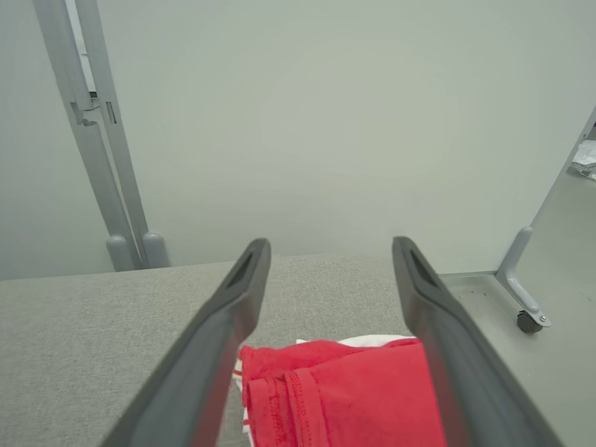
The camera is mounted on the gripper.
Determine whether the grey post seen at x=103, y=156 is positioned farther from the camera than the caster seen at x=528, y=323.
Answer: No.
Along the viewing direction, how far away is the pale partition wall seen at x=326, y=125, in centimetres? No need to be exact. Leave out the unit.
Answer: 58
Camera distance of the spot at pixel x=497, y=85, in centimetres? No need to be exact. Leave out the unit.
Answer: 57
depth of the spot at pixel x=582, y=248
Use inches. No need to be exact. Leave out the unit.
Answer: 44
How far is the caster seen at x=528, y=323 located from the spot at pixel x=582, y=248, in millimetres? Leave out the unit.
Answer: 638
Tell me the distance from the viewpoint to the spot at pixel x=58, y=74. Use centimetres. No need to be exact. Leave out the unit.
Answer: 48
